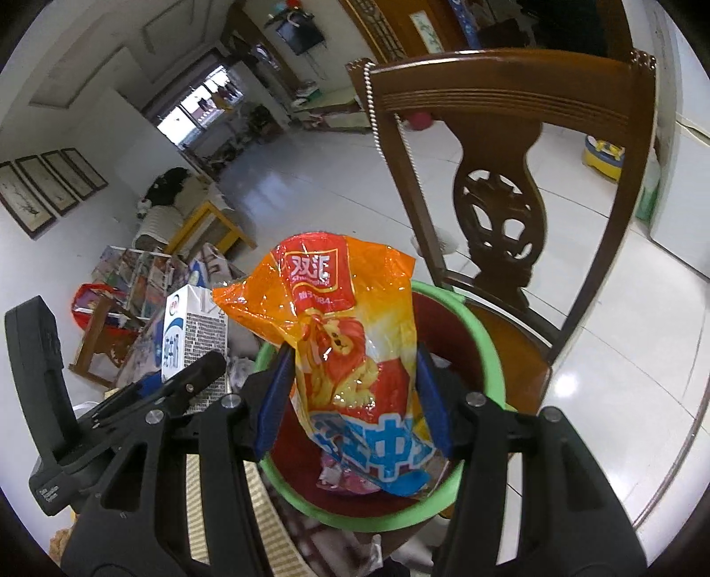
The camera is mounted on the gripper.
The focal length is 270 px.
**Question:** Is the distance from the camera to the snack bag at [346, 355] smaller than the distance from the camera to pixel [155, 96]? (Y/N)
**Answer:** Y

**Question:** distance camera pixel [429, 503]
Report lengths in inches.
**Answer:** 5.1in or so.

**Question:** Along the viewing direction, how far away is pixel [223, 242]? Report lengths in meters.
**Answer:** Roughly 2.117m from the viewpoint.

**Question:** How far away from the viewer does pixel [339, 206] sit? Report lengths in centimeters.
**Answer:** The camera is 192.9cm from pixel [339, 206].

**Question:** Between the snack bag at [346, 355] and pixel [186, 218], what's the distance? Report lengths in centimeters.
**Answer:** Best guess: 352.8cm.

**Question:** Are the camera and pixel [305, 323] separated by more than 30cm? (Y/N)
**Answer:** N

